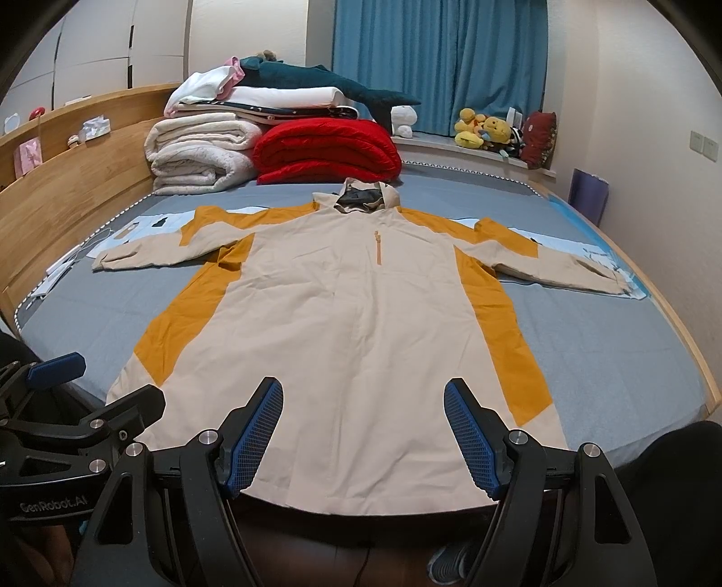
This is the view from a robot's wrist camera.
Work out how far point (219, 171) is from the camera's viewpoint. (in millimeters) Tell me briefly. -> The camera is separated from point (219, 171) by 912 mm.
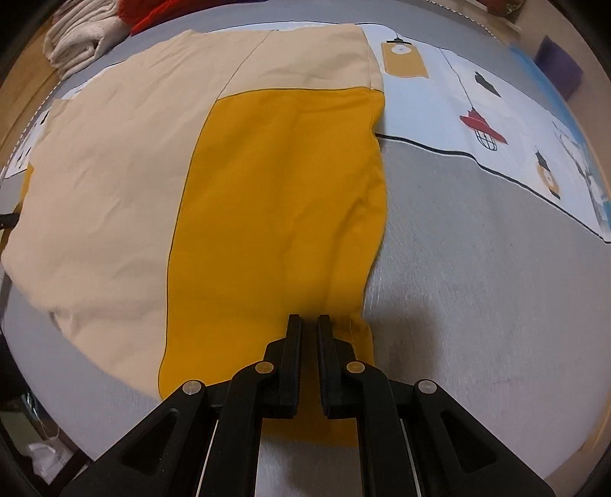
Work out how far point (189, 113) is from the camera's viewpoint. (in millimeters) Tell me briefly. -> The camera is separated from point (189, 113) by 181 mm.
